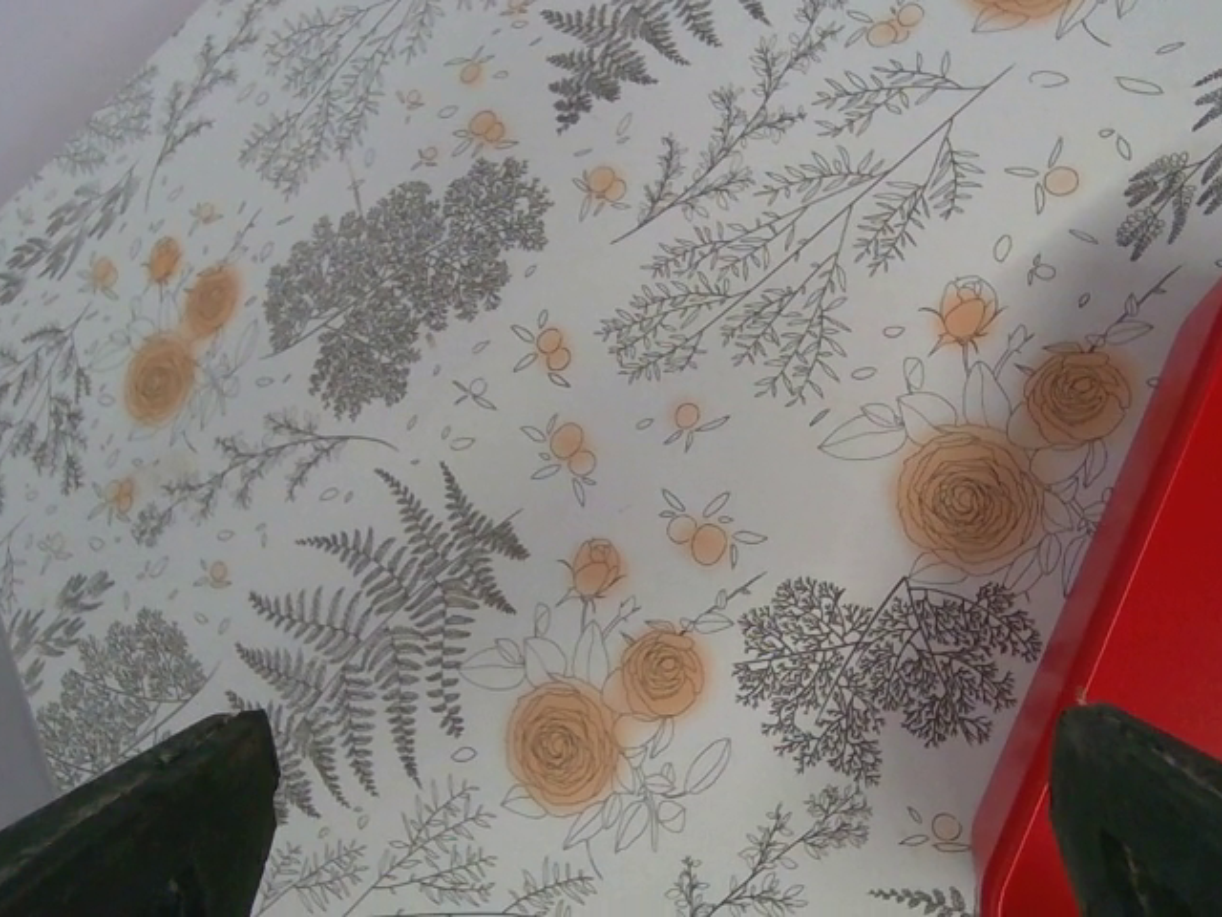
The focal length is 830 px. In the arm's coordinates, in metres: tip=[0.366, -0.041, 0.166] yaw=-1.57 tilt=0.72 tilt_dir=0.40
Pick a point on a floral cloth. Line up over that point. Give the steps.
Floral cloth: pixel (541, 352)
Where the gripper would land: (835, 682)
Offset right in the image ≈ -0.095 m
Offset up in the image ≈ 0.112 m
Image right, in the arm's axes = (cos(yaw), sin(yaw)) = (cos(-1.57), sin(-1.57)) = (0.001, -1.000)
Image up, in the arm's axes = (-sin(yaw), cos(yaw)) = (1.000, 0.001)
Move = offset right × image right + offset up × image up = -0.095 × (0.001, -1.000) + 0.112 × (1.000, 0.001) = (0.112, 0.095) m
Goal = tip + move = (0.366, -0.041) + (0.112, 0.095) = (0.478, 0.054) m
Distance to move = √(0.112² + 0.095²) = 0.147 m
Lined up before moving (within 0.02 m)? 0.147 ≥ 0.02, so no
